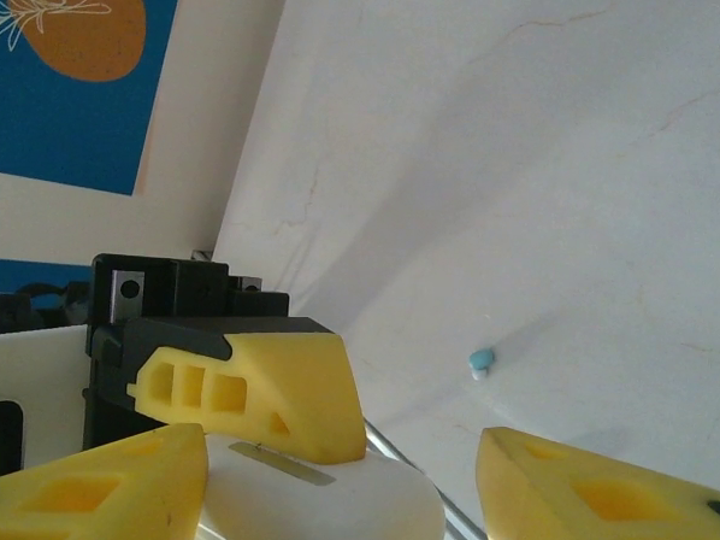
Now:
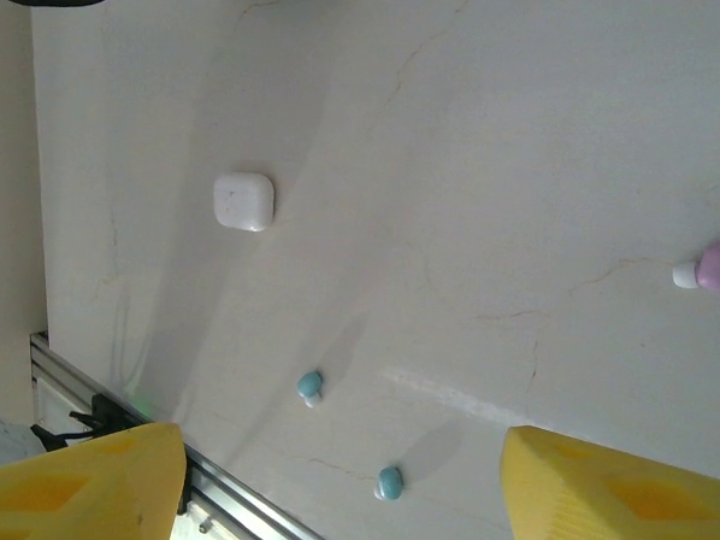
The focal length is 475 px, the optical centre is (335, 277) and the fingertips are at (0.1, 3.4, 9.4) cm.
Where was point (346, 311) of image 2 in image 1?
[539, 306]
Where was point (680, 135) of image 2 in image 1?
out of view
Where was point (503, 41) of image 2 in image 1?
out of view
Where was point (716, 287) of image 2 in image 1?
out of view
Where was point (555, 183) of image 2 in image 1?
out of view
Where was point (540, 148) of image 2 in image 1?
out of view
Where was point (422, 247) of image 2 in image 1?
[643, 270]
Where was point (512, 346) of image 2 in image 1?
[711, 378]
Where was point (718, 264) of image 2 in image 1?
out of view
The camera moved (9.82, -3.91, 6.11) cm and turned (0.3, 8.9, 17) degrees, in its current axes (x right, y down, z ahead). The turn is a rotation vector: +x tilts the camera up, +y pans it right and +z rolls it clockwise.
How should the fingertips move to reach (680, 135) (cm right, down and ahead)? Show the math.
In image 1: out of view, so can't triangulate
Depth: about 21.1 cm
Right of the camera: about 15.5 cm
Down from the camera: about -6.4 cm
Offset = (right, down, depth) - fingertips = (15.5, -6.4, 21.1) - (0.1, 3.4, 9.4) = (15.4, -9.8, 11.7) cm
Between the fingers? no
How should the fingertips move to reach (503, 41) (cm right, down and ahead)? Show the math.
In image 1: out of view, so can't triangulate
Depth: about 25.2 cm
Right of the camera = (x - centre x) * depth / focal length = (503 - 335) * 25.2 / 475 = 8.9 cm
Down from the camera = (y - centre y) * depth / focal length = (41 - 277) * 25.2 / 475 = -12.5 cm
Offset = (right, down, depth) - fingertips = (8.9, -12.5, 25.2) - (0.1, 3.4, 9.4) = (8.8, -15.9, 15.8) cm
Between the fingers? no
